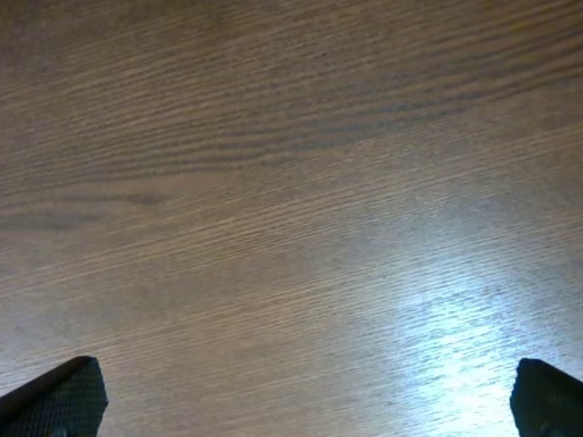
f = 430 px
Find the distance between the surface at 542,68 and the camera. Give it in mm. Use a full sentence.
In this image, the depth of the surface at 542,68 is roughly 214 mm.
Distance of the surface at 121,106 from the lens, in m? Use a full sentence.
Relative to the camera, the surface at 121,106 sits at a depth of 0.222 m.
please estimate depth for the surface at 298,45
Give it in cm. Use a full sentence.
The range from the camera to the surface at 298,45 is 21.3 cm.
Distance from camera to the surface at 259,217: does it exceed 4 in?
yes
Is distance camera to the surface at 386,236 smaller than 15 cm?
no
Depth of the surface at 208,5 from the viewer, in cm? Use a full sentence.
From the lens, the surface at 208,5 is about 20.9 cm away.
